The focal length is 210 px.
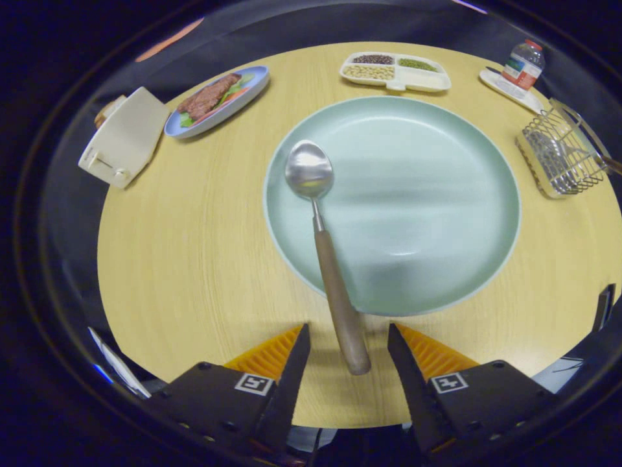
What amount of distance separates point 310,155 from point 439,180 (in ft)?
0.367

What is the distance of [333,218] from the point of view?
0.157 metres

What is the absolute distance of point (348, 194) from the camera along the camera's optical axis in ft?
0.523

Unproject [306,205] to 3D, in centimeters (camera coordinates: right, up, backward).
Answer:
(-0.4, 2.4, -16.2)

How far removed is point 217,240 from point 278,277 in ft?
0.249

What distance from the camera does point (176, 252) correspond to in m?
0.197

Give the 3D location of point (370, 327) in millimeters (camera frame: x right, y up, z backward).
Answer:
(40, -77, -131)

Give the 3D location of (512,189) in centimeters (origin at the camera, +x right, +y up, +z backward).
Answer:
(16.1, 4.4, -10.7)

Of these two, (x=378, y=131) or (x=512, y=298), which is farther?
(x=378, y=131)

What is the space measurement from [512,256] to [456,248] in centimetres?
6.2

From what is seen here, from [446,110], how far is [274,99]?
0.225 m

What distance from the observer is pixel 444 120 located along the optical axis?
0.141 metres

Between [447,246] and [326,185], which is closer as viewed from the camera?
[447,246]

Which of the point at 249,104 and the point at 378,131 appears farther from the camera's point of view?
the point at 249,104

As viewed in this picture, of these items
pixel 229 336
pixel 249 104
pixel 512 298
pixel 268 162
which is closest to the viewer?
pixel 512 298

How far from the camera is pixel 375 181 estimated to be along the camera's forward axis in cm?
15.7

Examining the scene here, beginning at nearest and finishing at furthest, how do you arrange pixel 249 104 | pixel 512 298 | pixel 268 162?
pixel 512 298
pixel 268 162
pixel 249 104

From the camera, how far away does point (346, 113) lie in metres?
0.166

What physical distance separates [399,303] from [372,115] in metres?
0.193

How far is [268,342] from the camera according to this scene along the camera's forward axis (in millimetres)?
114

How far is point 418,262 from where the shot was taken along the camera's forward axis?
5.15 inches

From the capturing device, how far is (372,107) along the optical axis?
6.39 inches

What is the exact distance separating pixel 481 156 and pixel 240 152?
0.249 m
